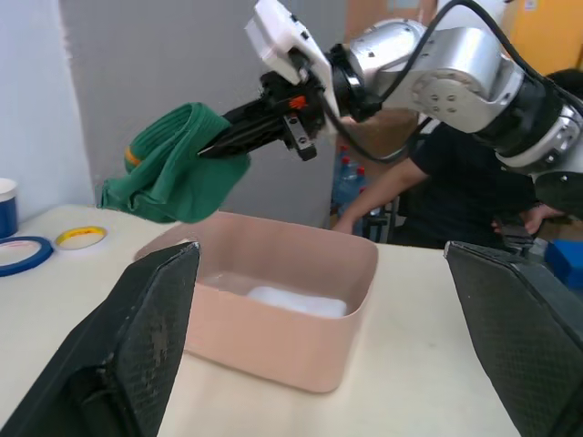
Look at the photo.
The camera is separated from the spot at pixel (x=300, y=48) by 24.2 centimetres.
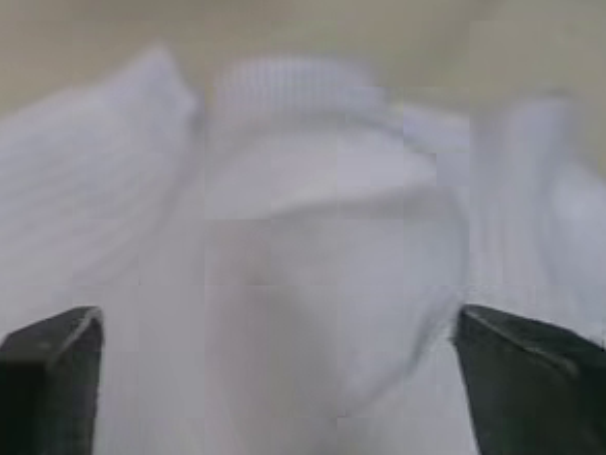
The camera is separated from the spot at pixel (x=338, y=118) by 16.8 centimetres.
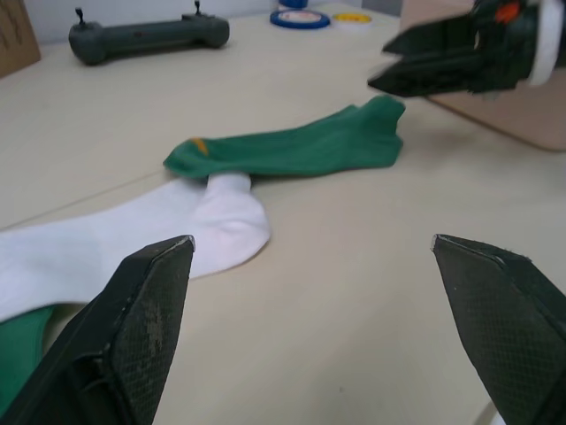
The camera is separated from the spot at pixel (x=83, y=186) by 26.6 centimetres.
